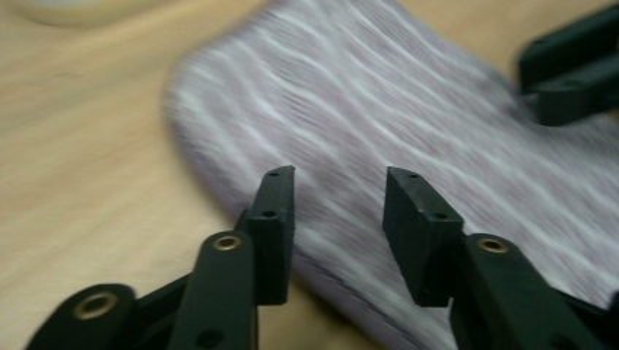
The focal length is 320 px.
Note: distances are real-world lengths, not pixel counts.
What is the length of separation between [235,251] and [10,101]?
15.2 centimetres

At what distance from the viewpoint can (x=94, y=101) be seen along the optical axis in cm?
14.7

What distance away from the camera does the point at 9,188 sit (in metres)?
0.120

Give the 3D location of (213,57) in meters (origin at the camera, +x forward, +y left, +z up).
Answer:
(0.170, 0.052, 0.063)

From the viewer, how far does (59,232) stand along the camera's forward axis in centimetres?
11.3

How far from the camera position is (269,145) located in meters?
0.141

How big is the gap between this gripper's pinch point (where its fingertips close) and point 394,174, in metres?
0.026

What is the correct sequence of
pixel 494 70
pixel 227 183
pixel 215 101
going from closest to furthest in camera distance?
pixel 227 183 → pixel 215 101 → pixel 494 70

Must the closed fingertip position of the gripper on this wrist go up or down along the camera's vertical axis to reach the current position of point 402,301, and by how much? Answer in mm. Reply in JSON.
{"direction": "down", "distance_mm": 35}

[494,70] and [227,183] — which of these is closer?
[227,183]

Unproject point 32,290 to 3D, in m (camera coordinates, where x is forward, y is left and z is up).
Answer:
(0.104, 0.091, -0.038)

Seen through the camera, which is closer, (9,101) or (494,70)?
(9,101)

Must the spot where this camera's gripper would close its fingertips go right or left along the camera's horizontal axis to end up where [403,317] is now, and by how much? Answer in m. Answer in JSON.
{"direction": "right", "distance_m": 0.022}

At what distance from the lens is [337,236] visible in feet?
0.402

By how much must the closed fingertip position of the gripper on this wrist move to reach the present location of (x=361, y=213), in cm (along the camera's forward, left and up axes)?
(1.4, -1.1, -0.8)

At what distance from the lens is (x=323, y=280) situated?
112 mm

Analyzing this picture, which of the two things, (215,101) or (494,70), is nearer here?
(215,101)

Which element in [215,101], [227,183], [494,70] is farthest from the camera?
[494,70]

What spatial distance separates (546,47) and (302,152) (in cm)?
12.0

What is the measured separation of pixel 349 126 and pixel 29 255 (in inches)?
5.24

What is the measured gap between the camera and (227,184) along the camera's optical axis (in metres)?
0.126

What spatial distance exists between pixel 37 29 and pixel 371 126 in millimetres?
188

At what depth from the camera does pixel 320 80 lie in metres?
0.166

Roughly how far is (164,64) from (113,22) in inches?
1.89

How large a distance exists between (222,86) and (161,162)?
5.1 cm

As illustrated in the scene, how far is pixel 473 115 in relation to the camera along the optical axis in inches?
6.45

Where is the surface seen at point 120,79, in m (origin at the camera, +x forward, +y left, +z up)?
(0.156, 0.094, 0.048)
